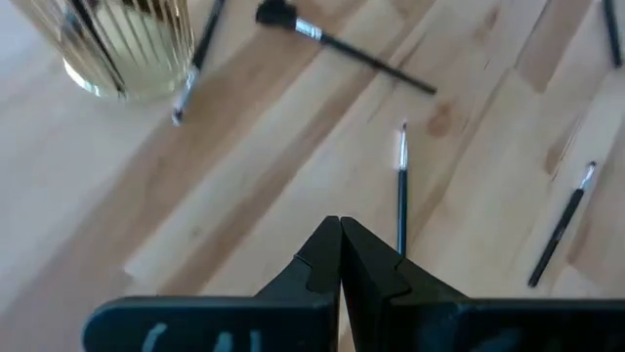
Tell me the distance between the surface at (531, 22) and the surface at (396, 222).
[a] 0.517 metres [b] 0.250 metres [c] 1.069 metres

[b]

Let me know how far beyond the surface at (327, 317) the surface at (61, 88) sits along the viewing direction.
[a] 0.038 metres [b] 0.152 metres [c] 0.304 metres [d] 0.075 metres

[b]

Estimate how far from the lens the surface at (531, 22) is.
[a] 0.305 metres [b] 0.889 metres [c] 0.622 metres [d] 0.435 metres

[a]

Say the depth of the surface at (396, 222).
[a] 0.123 metres [b] 0.230 metres

[b]

dist the surface at (327, 317) to the surface at (61, 88)?
[a] 0.813 metres [b] 0.430 metres [c] 0.227 metres [d] 0.120 metres

[c]

how far apart the surface at (194, 163) and the surface at (32, 131)
[a] 0.090 metres [b] 0.159 metres

[a]

